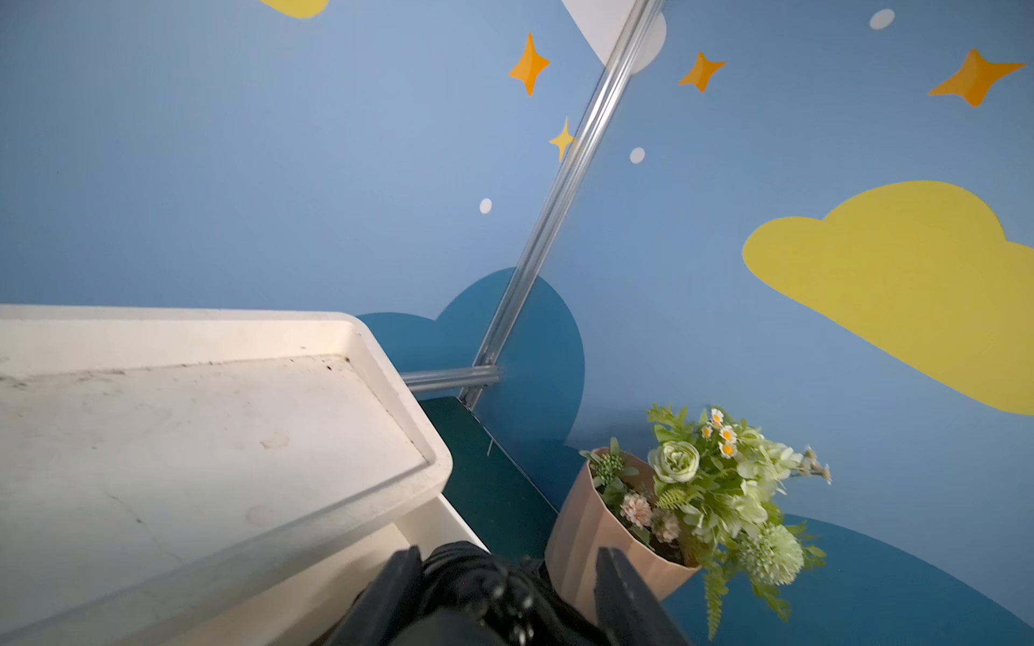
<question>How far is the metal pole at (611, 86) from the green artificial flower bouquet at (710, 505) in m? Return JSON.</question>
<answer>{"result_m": 0.603}</answer>
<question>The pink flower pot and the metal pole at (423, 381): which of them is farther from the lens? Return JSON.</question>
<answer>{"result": "metal pole"}</answer>
